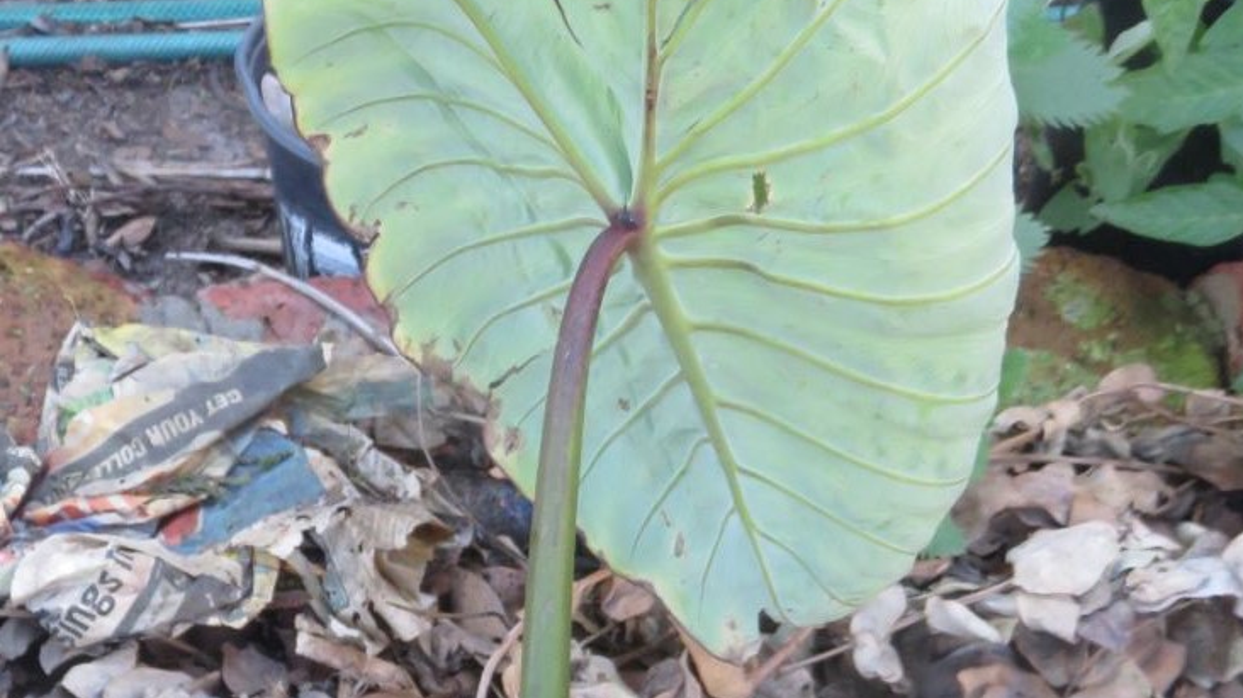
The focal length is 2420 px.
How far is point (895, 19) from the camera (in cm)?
66.5
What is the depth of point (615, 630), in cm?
93.4
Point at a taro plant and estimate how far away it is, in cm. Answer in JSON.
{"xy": [671, 255], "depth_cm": 74.8}
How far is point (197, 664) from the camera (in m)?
0.91
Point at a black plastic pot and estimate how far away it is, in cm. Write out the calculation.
Pixel: (296, 179)
Opposite edges: (245, 34), (331, 275)
Span in pixels = √((331 - 245)² + (275 - 34)²) = 256 px
Physical span ≈ 13.3 cm
Distance from the camera = focal length × physical span / span in pixels = 2420 × 13.3 / 256 = 125.7 cm
